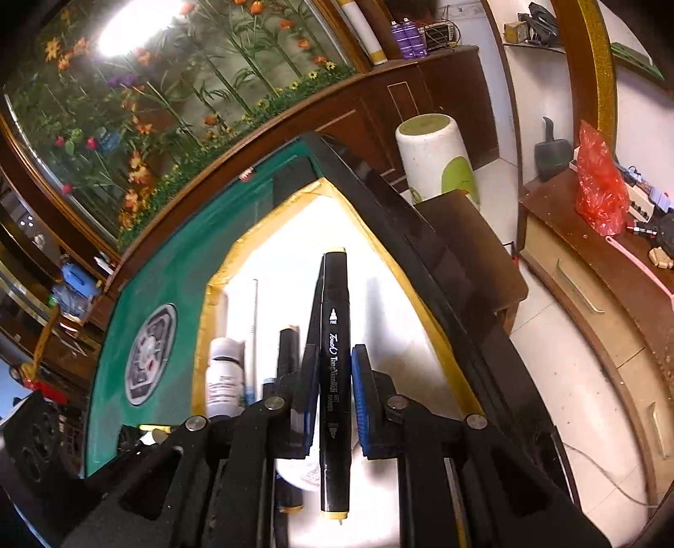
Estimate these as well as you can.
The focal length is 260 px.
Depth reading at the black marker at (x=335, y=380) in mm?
112mm
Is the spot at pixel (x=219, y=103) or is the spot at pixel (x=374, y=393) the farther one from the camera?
The spot at pixel (x=219, y=103)
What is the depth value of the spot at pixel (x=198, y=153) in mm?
1087mm
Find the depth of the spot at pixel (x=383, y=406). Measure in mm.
79mm
